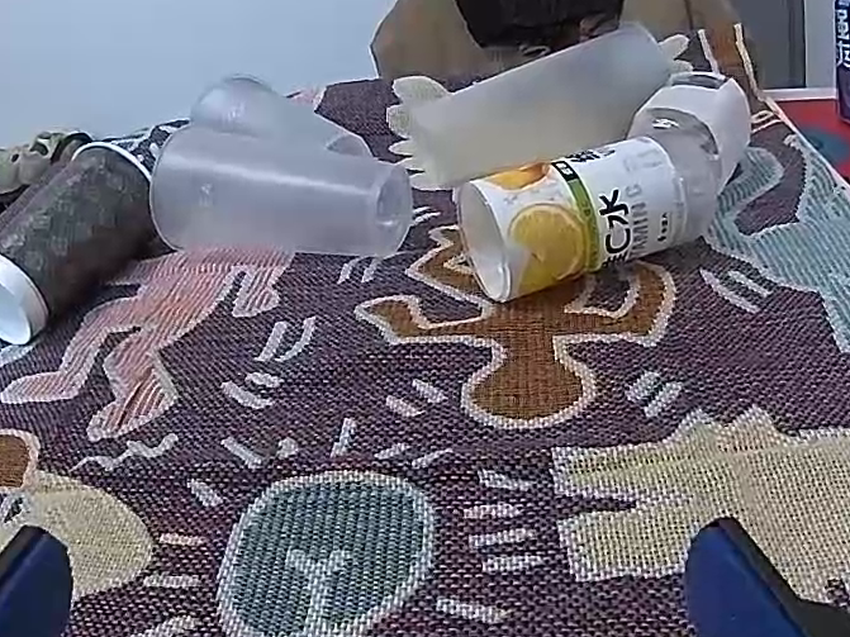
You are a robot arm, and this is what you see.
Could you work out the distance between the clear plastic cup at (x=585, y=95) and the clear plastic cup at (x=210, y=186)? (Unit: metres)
0.277 metres
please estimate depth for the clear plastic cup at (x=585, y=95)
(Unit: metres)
0.545 metres
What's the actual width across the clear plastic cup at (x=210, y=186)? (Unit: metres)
0.071 metres
